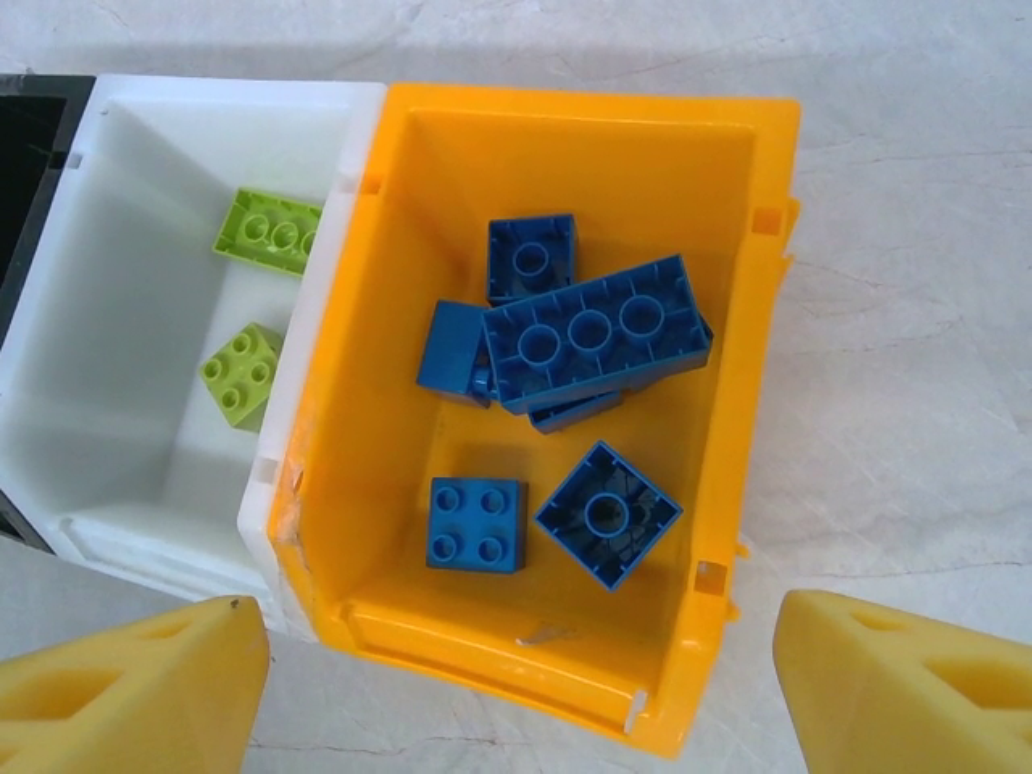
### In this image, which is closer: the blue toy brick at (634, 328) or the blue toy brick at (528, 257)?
The blue toy brick at (634, 328).

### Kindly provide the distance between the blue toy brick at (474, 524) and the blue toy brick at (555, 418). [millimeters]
46 mm.

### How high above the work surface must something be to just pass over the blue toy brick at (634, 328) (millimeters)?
52 mm.

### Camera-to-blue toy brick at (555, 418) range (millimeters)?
215 mm.

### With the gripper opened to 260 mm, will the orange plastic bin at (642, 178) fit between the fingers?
Yes.

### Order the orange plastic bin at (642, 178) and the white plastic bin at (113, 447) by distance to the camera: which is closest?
The orange plastic bin.

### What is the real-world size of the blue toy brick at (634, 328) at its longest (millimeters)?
65 mm.

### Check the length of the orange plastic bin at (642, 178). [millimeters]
178 mm.

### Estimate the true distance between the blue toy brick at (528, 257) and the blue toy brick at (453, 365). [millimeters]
50 mm.

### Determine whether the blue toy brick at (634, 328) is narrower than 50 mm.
Yes.

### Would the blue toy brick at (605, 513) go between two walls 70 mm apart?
Yes.

